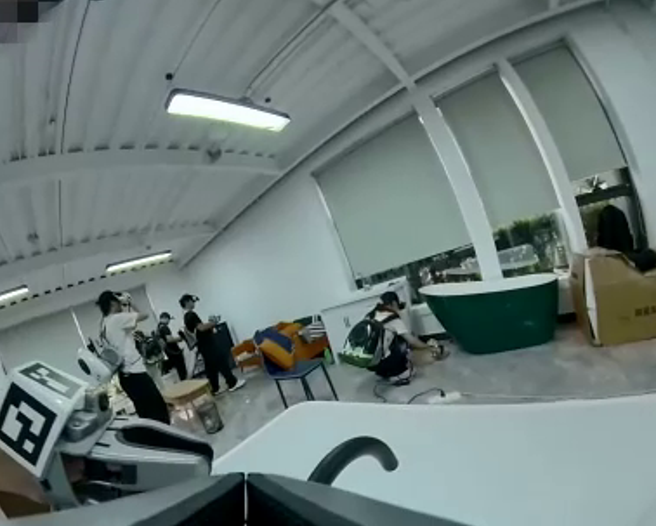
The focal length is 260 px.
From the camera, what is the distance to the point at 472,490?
0.60 meters

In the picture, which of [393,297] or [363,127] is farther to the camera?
[363,127]

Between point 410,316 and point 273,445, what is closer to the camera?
point 273,445

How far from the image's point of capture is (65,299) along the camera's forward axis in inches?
112.21

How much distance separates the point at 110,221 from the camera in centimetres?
273.5

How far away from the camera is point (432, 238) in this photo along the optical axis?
3.12 meters

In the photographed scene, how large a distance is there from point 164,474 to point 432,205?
330.5cm

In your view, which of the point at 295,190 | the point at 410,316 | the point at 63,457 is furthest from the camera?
the point at 295,190

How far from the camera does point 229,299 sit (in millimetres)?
4837

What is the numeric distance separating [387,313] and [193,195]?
292.5 centimetres

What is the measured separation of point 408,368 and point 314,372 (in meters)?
1.27

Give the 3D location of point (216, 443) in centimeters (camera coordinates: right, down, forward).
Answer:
(-92.2, 155.2, 177.5)

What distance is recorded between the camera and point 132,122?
1772mm

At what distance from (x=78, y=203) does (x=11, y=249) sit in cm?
108.4

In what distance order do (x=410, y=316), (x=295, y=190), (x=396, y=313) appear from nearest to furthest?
(x=396, y=313), (x=410, y=316), (x=295, y=190)

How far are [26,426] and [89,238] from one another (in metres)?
3.98

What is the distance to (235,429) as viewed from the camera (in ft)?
6.55

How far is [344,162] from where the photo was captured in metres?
3.52

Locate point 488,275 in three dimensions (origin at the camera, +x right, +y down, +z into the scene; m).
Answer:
(1.659, 0.049, 2.730)

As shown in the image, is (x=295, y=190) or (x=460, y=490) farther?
(x=295, y=190)

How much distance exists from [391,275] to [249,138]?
2291 millimetres

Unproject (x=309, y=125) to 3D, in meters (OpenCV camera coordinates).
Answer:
(-0.154, -1.654, 3.230)

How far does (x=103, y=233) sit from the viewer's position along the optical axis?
285.9 centimetres
